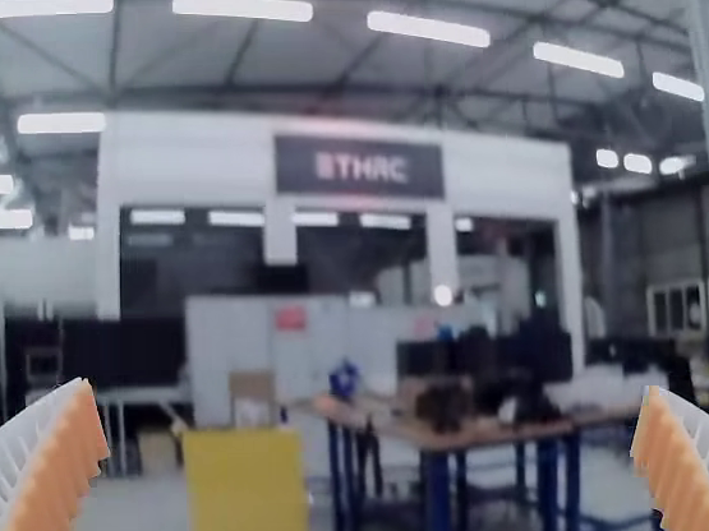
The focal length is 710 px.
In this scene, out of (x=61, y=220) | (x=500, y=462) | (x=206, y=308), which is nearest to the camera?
(x=500, y=462)

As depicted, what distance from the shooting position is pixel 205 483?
3.112 meters

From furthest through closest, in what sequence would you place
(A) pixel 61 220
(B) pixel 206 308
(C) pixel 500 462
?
(A) pixel 61 220, (B) pixel 206 308, (C) pixel 500 462

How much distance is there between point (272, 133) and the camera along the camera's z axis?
547.9cm

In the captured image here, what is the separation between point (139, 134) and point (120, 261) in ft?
3.346

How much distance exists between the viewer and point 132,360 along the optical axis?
5.292 metres

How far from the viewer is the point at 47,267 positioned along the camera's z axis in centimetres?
565.1

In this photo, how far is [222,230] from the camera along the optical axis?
542.7cm

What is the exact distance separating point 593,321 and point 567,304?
27.5 cm

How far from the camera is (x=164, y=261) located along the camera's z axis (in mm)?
5302

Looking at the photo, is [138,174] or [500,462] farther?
[138,174]

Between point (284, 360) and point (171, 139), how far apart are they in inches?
76.71

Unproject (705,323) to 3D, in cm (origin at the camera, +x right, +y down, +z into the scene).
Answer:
(275.3, 44.0, 491.5)

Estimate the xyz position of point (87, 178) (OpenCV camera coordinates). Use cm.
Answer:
(-242.0, -80.3, 592.1)

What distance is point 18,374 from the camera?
5315mm

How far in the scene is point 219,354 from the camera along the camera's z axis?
5.184 metres

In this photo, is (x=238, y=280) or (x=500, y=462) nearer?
(x=500, y=462)

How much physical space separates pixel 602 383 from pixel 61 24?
12.449 ft

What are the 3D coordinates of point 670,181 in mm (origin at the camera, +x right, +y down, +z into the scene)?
(2766, -756, 5625)

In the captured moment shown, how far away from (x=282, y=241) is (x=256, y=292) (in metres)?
0.444

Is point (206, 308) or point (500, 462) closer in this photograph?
point (500, 462)

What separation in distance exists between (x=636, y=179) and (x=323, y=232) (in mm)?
2822

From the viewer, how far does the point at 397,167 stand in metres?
5.638
